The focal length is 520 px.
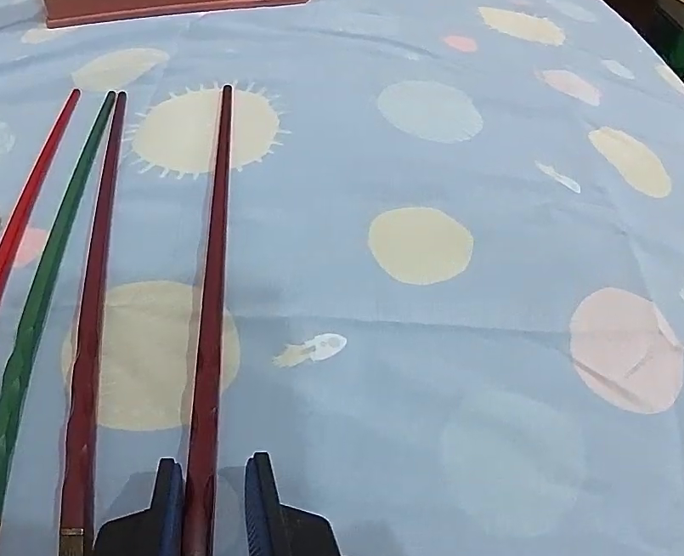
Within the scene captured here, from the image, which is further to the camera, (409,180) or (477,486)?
(409,180)

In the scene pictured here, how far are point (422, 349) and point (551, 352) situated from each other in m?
0.042

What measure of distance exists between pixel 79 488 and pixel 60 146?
15.6cm

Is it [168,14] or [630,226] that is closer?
[630,226]

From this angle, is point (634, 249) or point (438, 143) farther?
point (438, 143)

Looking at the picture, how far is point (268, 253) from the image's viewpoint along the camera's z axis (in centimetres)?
16.8

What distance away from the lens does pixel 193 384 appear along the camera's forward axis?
0.136 m

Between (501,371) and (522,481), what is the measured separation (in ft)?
0.107

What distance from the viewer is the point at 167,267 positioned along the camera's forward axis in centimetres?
16.2

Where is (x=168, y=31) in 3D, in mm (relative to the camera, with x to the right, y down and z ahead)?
(-94, -150, 277)

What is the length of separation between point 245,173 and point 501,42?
0.200m

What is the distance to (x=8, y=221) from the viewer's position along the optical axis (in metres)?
0.170

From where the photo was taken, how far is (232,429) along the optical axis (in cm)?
12.9

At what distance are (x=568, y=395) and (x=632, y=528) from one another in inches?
1.71

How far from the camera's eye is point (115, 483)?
11.6cm

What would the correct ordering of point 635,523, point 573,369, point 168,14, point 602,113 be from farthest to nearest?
1. point 168,14
2. point 602,113
3. point 573,369
4. point 635,523

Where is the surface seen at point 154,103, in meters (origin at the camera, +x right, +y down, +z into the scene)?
(-0.082, -0.083, 0.224)

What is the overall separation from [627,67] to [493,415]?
0.298m

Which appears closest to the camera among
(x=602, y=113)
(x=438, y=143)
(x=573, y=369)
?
(x=573, y=369)

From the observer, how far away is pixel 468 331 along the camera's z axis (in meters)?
0.154

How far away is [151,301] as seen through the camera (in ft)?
0.503

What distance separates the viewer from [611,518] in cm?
12.0

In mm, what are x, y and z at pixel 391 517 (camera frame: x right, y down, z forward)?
(14, 57, 118)
